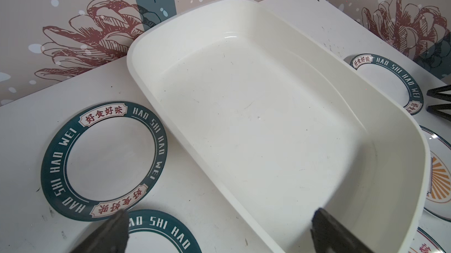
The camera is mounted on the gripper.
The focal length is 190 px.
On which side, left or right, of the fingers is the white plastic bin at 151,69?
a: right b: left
b
